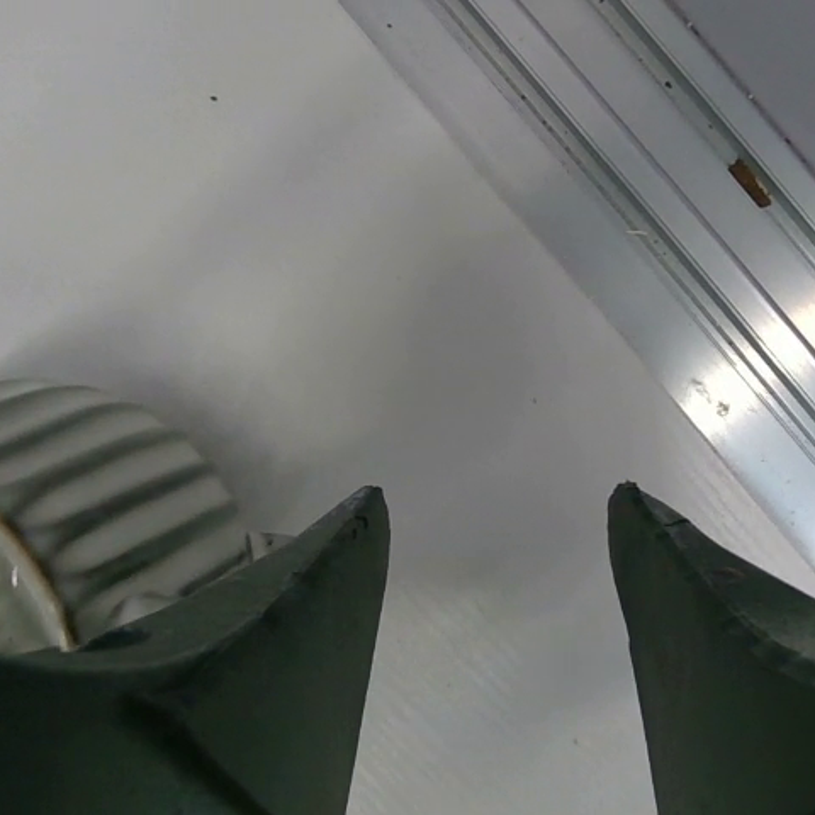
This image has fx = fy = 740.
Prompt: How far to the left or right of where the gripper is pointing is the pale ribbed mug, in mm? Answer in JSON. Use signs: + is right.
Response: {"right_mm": -86}

